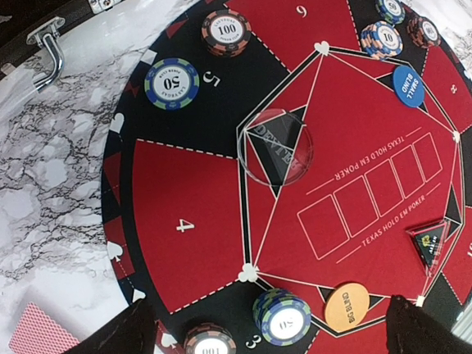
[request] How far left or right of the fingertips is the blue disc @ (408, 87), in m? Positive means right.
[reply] +0.150
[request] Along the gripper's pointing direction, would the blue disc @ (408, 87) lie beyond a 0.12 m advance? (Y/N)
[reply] Y
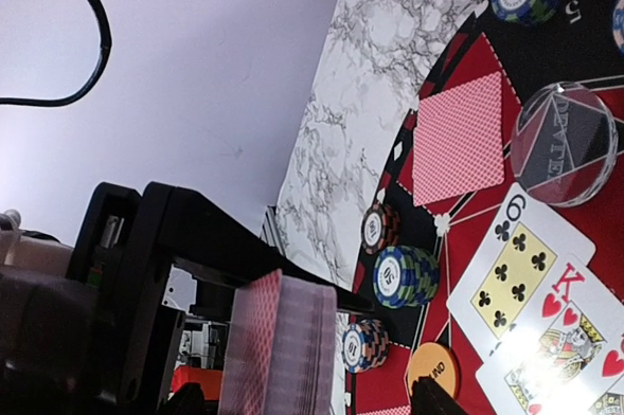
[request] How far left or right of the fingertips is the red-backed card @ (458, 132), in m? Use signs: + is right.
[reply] +0.101
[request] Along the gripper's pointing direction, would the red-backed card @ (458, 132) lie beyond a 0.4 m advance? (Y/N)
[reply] N
